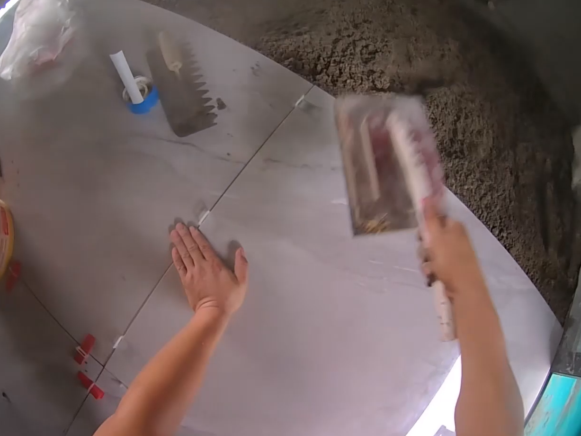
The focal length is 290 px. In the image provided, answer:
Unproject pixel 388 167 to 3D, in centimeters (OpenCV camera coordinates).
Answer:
(14.1, -7.2, 39.8)

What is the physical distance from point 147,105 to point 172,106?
58 mm

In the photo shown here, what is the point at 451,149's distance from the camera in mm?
651

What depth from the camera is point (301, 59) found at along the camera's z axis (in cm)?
63.4

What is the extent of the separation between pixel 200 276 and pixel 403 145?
1.262ft

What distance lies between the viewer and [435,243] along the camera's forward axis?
1.025 feet

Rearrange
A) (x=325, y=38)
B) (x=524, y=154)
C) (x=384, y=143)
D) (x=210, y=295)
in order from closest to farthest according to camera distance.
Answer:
(x=384, y=143), (x=210, y=295), (x=325, y=38), (x=524, y=154)

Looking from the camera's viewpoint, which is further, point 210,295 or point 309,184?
point 309,184

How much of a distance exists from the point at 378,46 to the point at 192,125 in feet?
1.732

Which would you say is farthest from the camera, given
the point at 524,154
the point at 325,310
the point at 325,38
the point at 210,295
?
the point at 524,154

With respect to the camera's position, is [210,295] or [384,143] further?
[210,295]

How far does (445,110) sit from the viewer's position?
0.658 metres

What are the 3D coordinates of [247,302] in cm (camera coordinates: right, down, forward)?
(-7.7, 15.4, 51.0)

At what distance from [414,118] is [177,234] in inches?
17.78

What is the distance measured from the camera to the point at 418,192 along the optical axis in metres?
0.370

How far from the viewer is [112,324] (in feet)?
1.482

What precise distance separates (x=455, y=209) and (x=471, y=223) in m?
0.069

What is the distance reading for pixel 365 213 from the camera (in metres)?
0.404

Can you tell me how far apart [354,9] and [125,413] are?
1072 millimetres

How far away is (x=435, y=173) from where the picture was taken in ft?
1.339

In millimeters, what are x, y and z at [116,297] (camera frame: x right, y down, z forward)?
(-327, 150, 466)

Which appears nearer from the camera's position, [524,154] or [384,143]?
[384,143]

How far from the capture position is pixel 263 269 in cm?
52.6
